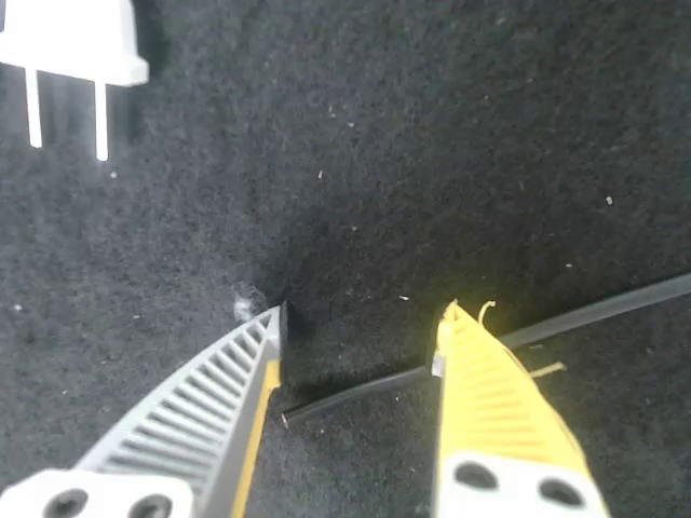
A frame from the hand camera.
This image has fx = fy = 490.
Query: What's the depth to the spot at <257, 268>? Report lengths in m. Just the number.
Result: 0.12
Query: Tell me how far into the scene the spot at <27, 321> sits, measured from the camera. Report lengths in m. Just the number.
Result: 0.12
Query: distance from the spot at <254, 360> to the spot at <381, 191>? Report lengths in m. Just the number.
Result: 0.05
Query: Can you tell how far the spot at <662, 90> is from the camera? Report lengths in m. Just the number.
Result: 0.10
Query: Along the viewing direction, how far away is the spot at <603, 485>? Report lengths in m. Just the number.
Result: 0.14
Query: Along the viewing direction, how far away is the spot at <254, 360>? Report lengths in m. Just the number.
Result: 0.10
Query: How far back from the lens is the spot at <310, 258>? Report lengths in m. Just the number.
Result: 0.12
